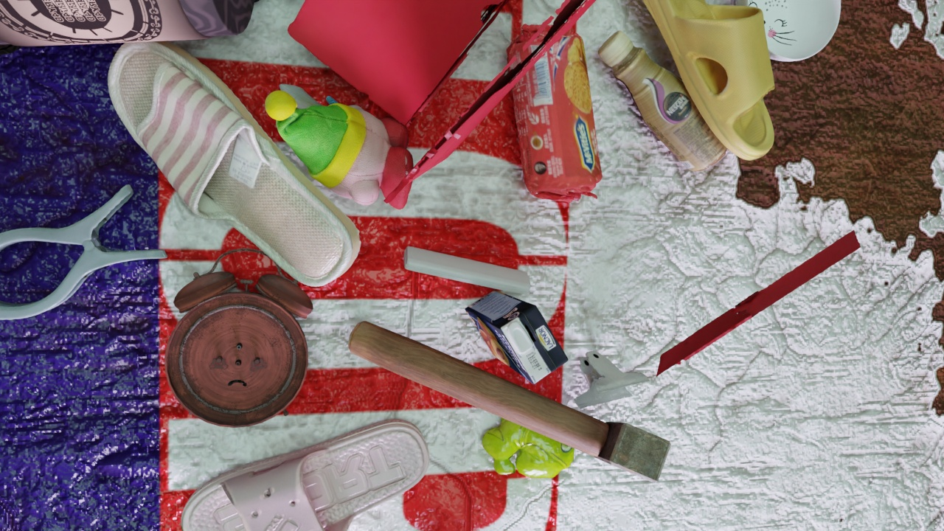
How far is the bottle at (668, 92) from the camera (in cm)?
69.9
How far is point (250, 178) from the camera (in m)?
0.551
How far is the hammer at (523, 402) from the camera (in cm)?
64.1
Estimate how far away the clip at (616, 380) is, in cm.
70.8
